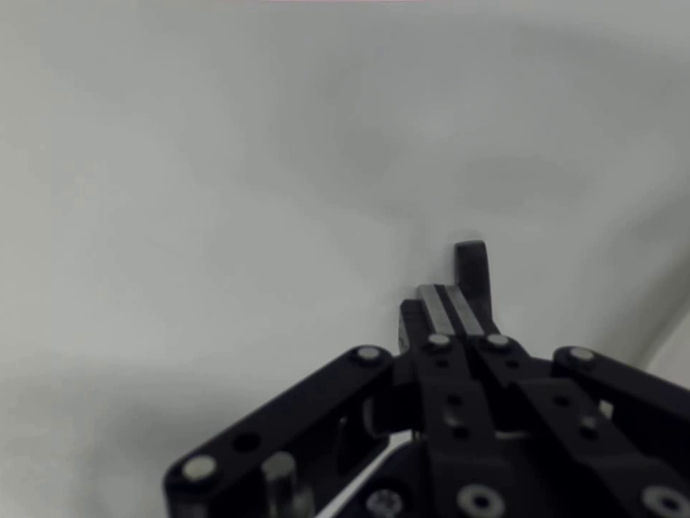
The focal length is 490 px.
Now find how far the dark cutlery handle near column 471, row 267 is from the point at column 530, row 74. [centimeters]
approx 6.0 centimeters

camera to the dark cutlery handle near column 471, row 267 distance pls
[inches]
I'd estimate 6.3 inches.

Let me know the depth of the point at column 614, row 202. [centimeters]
Roughly 15.6 centimeters from the viewpoint.

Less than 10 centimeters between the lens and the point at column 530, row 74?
No.

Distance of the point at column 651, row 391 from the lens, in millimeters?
106 millimeters or so.

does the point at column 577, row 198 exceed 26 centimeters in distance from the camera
No.

